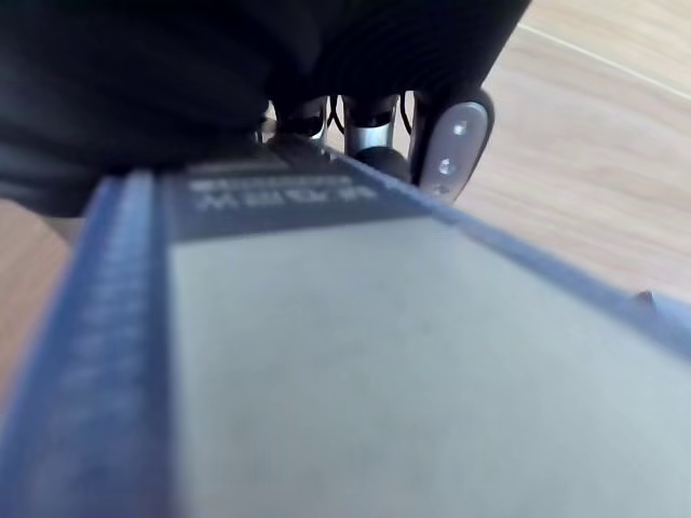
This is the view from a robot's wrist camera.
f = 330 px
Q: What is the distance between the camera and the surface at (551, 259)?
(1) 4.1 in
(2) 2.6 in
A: (2) 2.6 in
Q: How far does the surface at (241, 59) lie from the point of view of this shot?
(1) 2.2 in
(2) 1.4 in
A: (1) 2.2 in
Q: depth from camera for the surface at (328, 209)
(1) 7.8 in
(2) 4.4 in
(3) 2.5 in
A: (3) 2.5 in
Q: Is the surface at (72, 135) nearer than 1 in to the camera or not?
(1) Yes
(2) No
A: (2) No
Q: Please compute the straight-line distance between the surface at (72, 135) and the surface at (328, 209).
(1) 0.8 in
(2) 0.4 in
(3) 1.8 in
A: (3) 1.8 in
